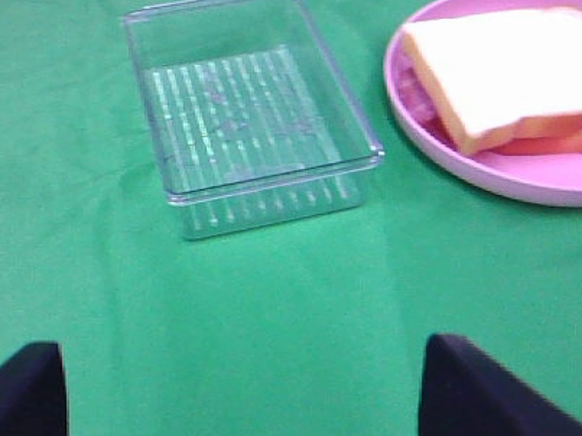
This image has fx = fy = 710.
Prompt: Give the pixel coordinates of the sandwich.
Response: x=523, y=78

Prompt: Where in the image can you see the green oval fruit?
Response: Not in the image.

